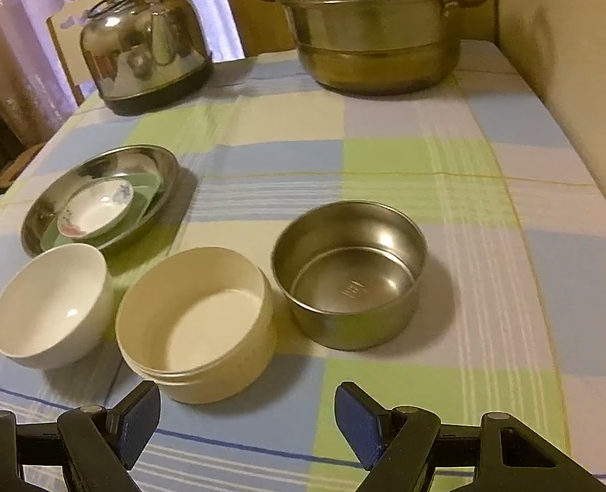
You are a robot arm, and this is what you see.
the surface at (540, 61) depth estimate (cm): 50.9
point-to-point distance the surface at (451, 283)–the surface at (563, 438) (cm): 15.2
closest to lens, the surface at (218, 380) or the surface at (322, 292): surface at (218, 380)
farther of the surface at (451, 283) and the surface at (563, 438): surface at (451, 283)
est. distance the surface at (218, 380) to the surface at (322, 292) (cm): 11.7
